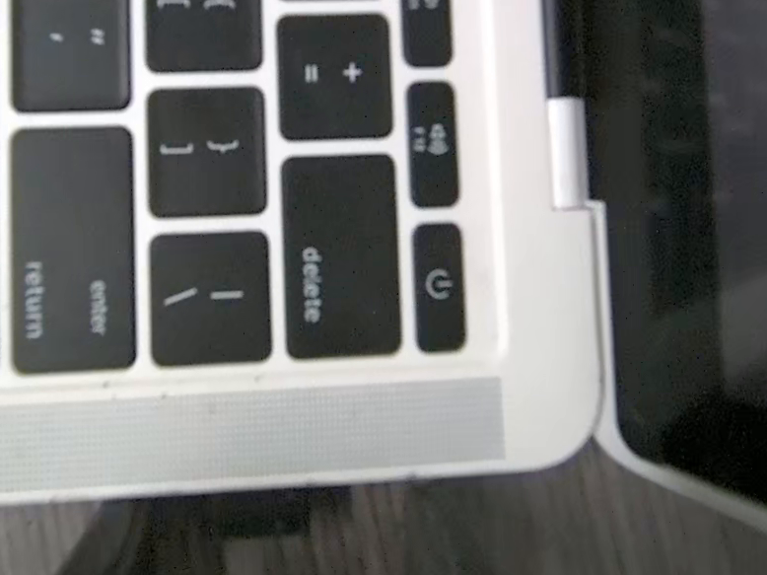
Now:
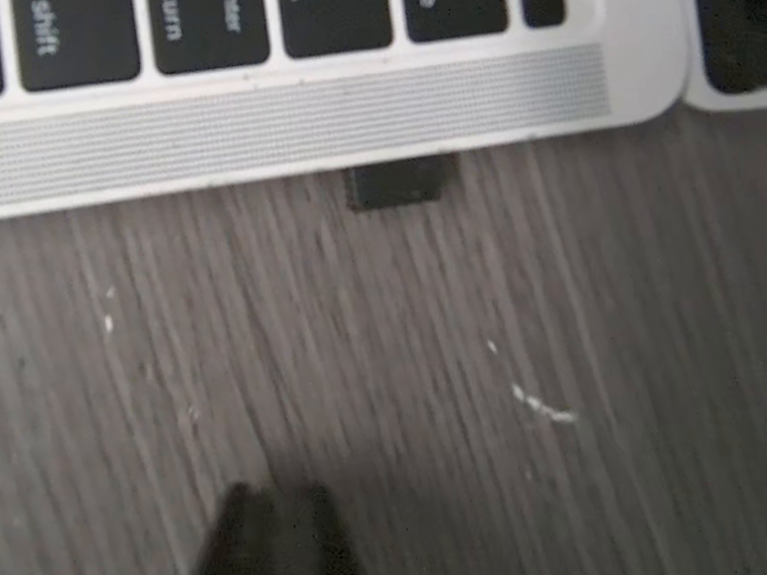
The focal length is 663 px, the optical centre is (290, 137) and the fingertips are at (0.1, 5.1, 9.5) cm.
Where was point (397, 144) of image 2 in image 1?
[264, 473]
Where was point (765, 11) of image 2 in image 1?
[675, 387]
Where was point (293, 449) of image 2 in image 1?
out of view
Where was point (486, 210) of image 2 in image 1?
[371, 522]
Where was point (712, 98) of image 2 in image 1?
[621, 450]
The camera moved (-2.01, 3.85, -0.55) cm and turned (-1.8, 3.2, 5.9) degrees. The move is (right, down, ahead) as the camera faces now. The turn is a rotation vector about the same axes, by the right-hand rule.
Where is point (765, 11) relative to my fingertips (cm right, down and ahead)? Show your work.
In image 1: (675, 387)
Lens distortion: small
Without the rotation = (675, 387) rotated by (1.8, -3.2, -5.9) degrees = (645, 319)
Disparity in y = 319 − 11 = 308 px
Pixels from centre = 319 − 137 = 182 px
Depth = (focal length × move down − pixels from centre × move ahead) / disparity = (663 × 3.85 − 182 × (-0.55)) / 308 = (2552.55 − (-100.1)) / 308 = 2652.65 / 308 = 8.6 cm
Right of the camera = (x − centre x) × depth / focal length = (765 − 290) × 8.6 / 663 = 6.2 cm
Down from the camera = (y − centre y) × depth / focal length = (11 − 137) × 8.6 / 663 = -1.6 cm
From the fingertips = (right, down, depth) − fingertips = (6.2, -1.6, 8.6) − (0.1, 5.1, 9.5) = (6.1, -6.7, -0.9) cm
Would the fingertips close on that exact spot? no
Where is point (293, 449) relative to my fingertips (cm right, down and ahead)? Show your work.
In image 1: out of view, so can't triangulate
Depth ≈ 10.2 cm
Right of the camera ≈ 0.0 cm
Down from the camera ≈ 4.5 cm
From the fingertips = (right, down, depth) − fingertips = (0.0, 4.5, 10.2) − (0.1, 5.1, 9.5) = (-0.1, -0.6, 0.7) cm
Would the fingertips close on that exact spot? maybe
